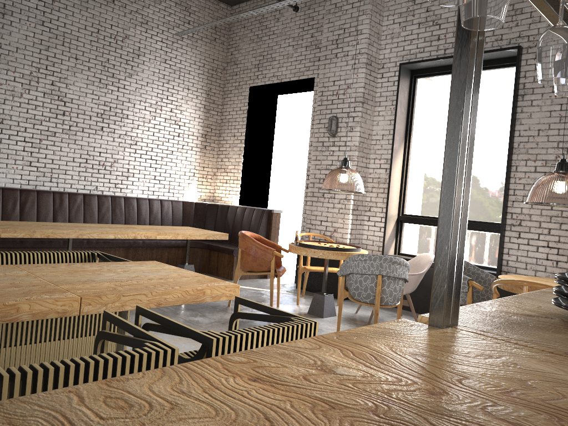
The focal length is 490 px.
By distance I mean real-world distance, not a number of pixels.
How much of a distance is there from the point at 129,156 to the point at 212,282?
580 centimetres

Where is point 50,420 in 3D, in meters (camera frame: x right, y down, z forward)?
(-0.26, 0.24, 0.54)

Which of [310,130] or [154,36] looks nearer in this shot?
[310,130]

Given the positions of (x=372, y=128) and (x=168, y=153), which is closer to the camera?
(x=372, y=128)

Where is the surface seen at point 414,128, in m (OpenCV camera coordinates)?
(1.85, -1.06, 7.00)

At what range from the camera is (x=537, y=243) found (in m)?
5.50

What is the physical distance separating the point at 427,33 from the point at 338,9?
56.6 inches

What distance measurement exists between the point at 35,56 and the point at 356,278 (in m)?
5.77

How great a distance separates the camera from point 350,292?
182 inches

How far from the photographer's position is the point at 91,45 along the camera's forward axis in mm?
7725

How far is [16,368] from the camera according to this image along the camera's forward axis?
328 cm

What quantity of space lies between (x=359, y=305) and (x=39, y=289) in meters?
4.31

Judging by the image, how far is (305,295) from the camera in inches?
274

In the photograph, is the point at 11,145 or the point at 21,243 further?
the point at 11,145

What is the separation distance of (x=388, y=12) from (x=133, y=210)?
4907mm

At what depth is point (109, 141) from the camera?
316 inches

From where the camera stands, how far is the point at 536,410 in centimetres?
70

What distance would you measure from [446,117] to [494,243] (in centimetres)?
180

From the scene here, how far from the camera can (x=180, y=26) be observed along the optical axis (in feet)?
29.0

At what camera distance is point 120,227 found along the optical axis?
653 cm

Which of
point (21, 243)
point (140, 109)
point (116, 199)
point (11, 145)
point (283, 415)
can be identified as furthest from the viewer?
point (140, 109)

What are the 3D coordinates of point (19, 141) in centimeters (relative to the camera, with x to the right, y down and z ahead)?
(-380, -88, 707)

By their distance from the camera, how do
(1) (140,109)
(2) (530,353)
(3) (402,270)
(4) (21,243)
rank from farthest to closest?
1. (1) (140,109)
2. (4) (21,243)
3. (3) (402,270)
4. (2) (530,353)
